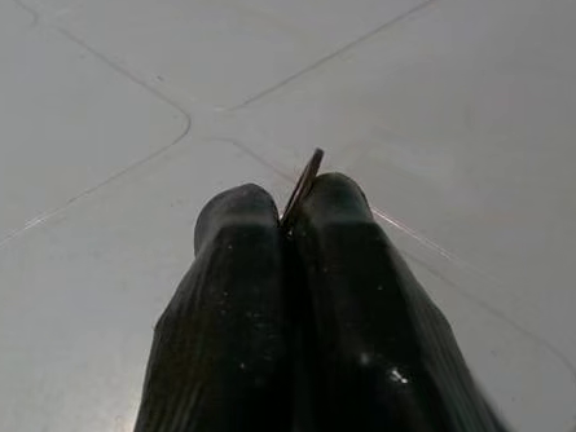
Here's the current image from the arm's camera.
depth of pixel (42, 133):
15.5 centimetres.
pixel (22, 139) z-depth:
15.5 centimetres.
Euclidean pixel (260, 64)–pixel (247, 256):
10.7 centimetres.
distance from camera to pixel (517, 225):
11.2 centimetres.
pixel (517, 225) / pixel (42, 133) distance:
13.3 centimetres.
